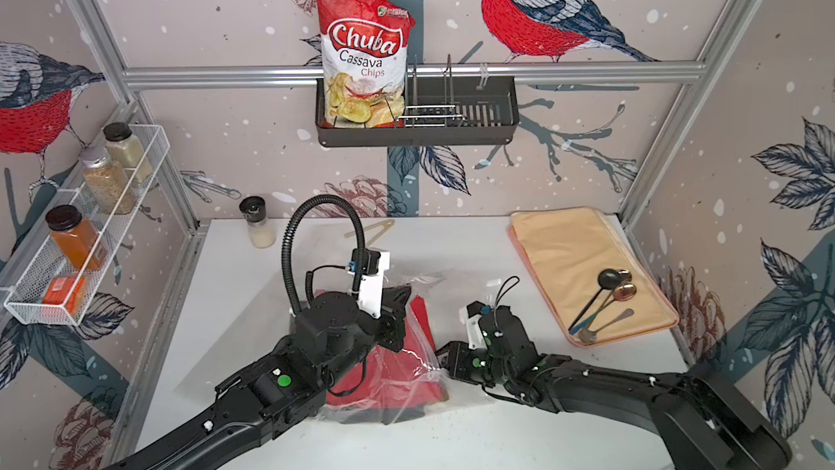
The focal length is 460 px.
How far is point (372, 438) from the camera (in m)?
0.864
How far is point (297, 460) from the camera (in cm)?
86.4
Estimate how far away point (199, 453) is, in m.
0.460
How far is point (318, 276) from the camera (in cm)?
61.8
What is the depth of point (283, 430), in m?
0.542
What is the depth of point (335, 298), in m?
0.545
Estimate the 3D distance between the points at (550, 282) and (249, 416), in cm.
81.7
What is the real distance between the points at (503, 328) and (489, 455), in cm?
29.8
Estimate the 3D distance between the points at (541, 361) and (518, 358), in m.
0.037
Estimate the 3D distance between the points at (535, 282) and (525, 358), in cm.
40.9
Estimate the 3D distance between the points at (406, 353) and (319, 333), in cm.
29.8
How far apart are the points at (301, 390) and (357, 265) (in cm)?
16.5
